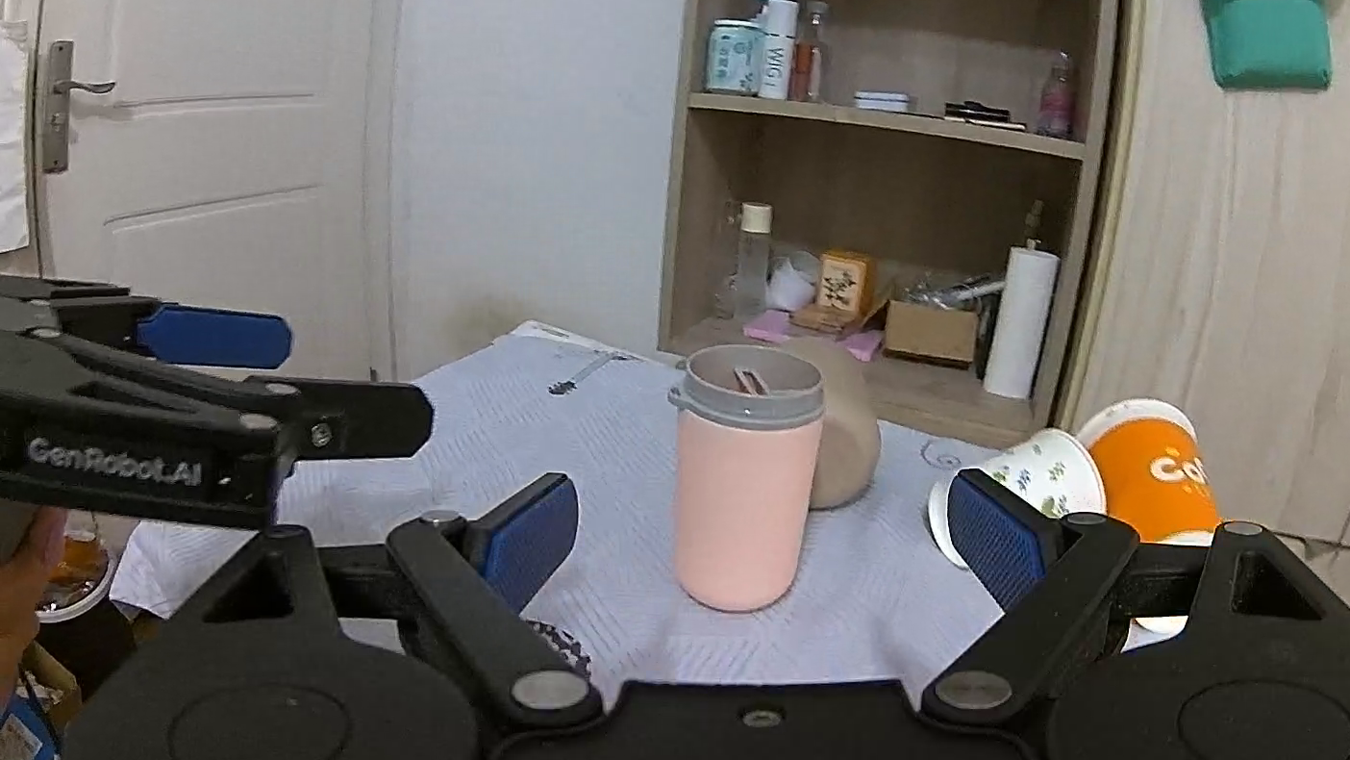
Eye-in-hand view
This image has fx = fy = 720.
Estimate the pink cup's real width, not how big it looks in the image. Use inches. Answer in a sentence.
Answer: In reality, the pink cup is 2.3 inches wide.
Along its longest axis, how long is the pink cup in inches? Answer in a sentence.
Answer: The actual length of the pink cup is close to 4.8 inches.
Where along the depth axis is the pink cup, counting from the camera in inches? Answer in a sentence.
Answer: The pink cup appears at a camera distance of 11.1 inches.
